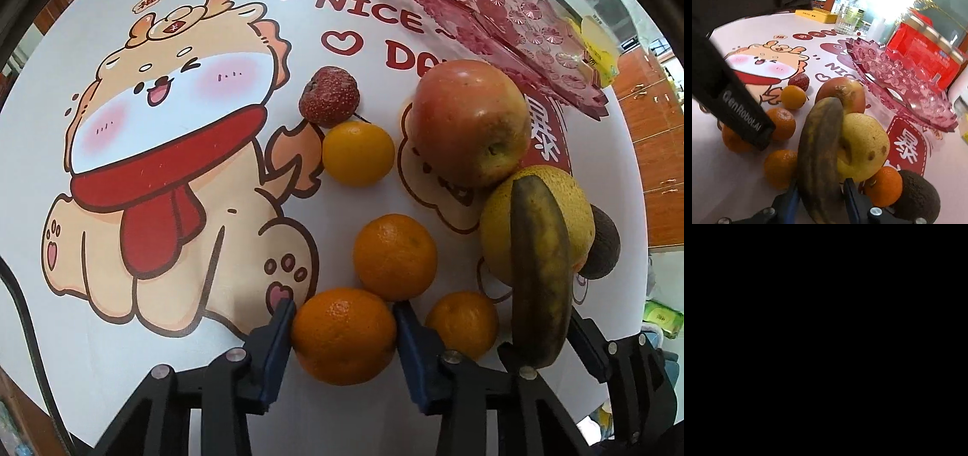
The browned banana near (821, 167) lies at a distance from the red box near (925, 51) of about 22 inches.
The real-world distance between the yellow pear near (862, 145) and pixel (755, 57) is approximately 11 inches.
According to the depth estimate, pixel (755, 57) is 11 inches from the camera.
